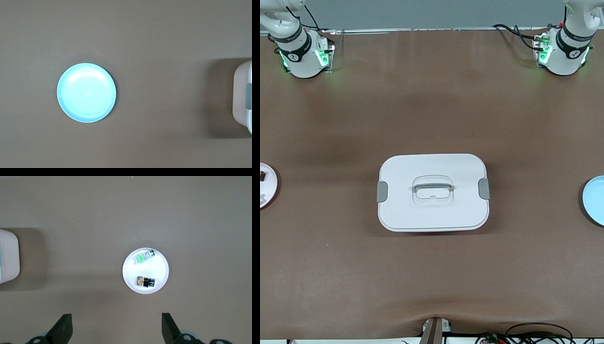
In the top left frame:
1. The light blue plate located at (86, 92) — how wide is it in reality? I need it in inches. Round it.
It measures about 7 in.
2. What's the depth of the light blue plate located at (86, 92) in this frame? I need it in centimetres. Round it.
It's 62 cm away.
